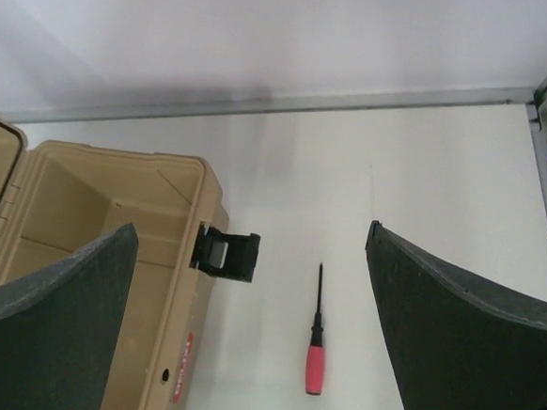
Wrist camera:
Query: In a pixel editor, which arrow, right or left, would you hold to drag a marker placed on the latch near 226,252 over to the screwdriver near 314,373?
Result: Right
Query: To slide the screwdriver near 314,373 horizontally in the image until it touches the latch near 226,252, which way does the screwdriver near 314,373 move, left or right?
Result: Left
